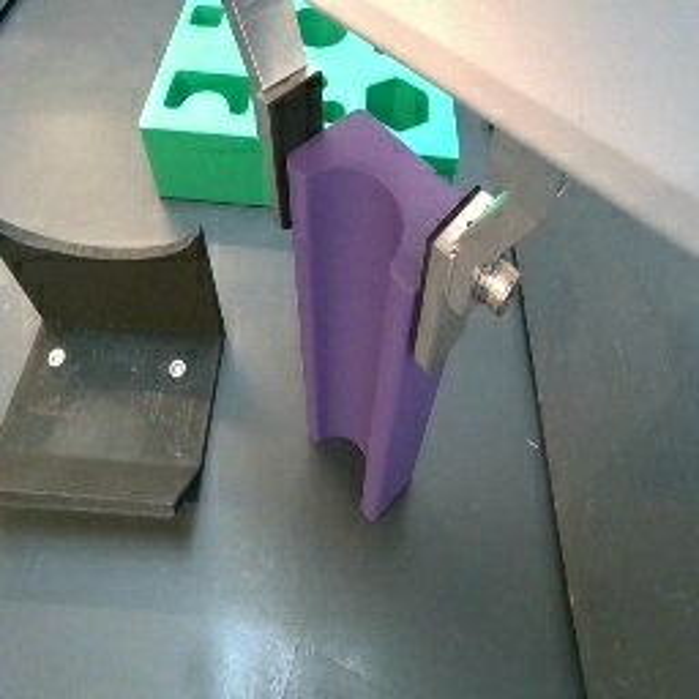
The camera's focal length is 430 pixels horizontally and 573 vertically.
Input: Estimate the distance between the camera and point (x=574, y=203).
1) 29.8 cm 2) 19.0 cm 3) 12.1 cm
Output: 1
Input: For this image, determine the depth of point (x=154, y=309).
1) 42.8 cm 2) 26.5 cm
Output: 2
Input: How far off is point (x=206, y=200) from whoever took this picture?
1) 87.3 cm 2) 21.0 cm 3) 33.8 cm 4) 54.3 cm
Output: 3
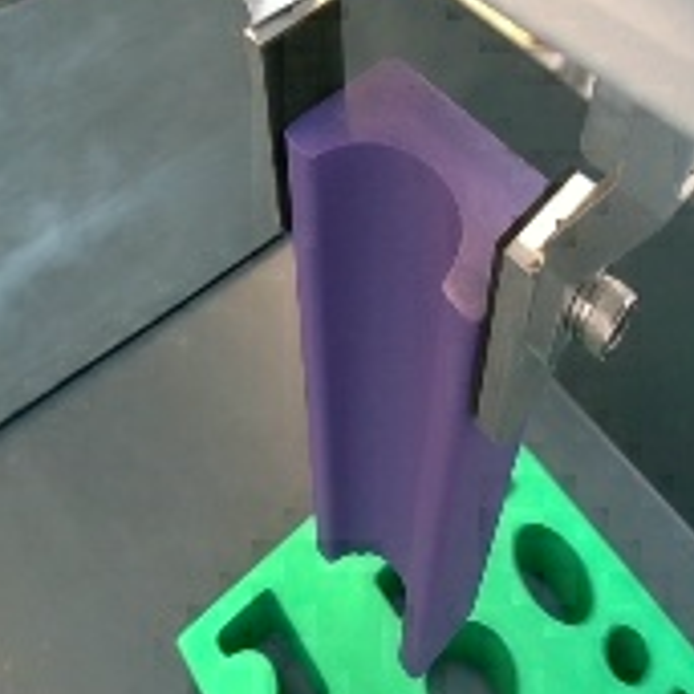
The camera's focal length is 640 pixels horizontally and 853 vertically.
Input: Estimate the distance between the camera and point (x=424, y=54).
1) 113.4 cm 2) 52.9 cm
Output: 2
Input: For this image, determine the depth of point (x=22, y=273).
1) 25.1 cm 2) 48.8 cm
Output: 2
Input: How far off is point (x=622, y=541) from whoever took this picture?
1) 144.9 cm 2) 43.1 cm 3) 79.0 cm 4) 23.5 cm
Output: 2
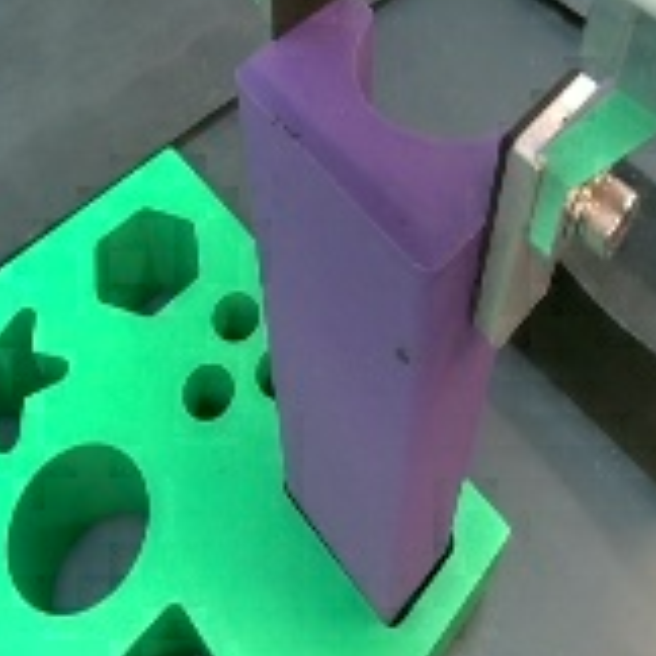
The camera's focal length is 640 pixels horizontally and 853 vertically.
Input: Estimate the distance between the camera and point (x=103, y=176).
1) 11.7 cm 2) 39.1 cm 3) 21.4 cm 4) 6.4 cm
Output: 2
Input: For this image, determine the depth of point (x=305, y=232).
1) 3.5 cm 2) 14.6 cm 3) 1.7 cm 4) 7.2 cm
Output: 2
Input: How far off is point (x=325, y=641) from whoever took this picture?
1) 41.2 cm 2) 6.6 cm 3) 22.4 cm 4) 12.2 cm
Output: 3
